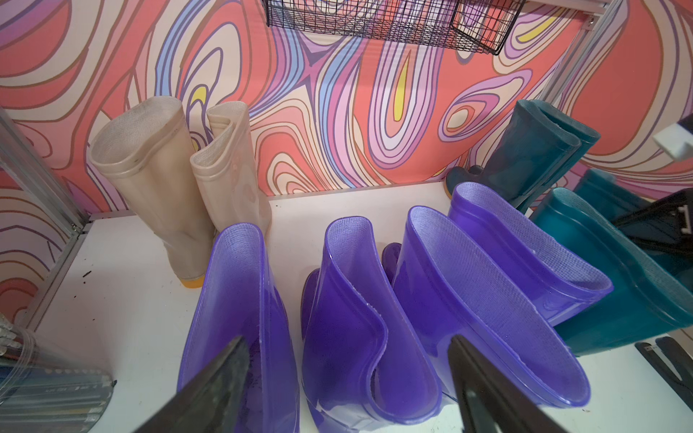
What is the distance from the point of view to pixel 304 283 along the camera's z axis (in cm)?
46.8

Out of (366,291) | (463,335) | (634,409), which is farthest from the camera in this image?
(634,409)

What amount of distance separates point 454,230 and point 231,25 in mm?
480

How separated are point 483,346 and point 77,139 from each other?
2.274 ft

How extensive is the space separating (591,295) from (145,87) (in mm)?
675

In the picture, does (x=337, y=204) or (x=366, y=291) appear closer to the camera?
(x=366, y=291)

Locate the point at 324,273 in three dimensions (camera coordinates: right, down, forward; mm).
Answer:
(-20, 49, 208)

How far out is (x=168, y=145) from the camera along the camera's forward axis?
302 mm

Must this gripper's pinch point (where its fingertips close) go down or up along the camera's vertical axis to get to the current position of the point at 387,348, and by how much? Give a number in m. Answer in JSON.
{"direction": "down", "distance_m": 0.039}

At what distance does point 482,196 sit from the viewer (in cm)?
29.1

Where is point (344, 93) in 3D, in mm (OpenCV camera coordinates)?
(-8, -255, 550)

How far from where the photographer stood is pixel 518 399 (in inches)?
2.52

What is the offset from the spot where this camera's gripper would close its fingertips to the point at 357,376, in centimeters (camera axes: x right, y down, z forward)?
(0.6, 4.9, 6.3)

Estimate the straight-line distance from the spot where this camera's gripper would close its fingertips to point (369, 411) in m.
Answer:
0.07

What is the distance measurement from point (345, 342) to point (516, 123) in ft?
1.82

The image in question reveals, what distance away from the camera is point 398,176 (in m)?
0.76

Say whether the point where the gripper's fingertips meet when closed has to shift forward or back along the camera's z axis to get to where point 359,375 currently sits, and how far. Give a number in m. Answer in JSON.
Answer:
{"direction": "forward", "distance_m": 0.061}

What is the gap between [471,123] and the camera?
71.0cm

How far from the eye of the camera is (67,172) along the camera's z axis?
18.88 inches

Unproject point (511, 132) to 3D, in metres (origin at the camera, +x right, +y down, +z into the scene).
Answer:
(0.360, -0.165, 0.532)

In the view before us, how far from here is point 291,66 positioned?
48.6 cm

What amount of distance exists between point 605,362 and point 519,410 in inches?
23.88

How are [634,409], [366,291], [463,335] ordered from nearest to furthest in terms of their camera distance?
[463,335] → [366,291] → [634,409]

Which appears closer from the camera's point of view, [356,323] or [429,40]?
[356,323]

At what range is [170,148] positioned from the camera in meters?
0.30

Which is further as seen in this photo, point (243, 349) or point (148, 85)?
point (148, 85)
